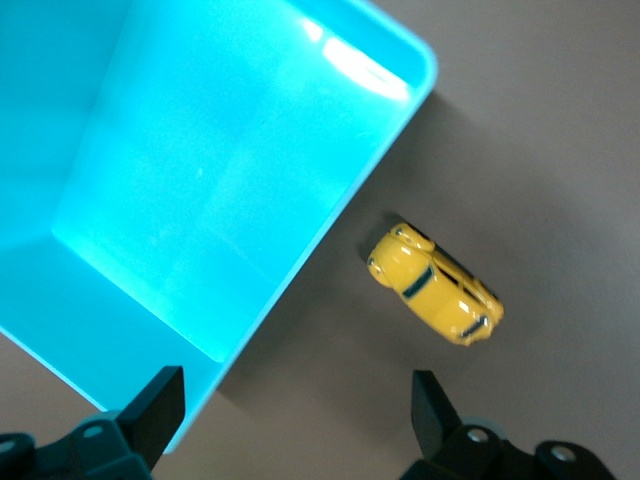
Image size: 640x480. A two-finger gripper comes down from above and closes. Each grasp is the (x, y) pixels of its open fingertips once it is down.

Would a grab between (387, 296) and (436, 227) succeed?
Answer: Yes

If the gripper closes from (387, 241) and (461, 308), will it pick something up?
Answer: No

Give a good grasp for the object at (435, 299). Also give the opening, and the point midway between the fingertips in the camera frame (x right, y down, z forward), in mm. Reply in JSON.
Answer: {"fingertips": [[407, 311], [461, 253]], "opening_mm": 62, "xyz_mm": [84, 30, 294]}

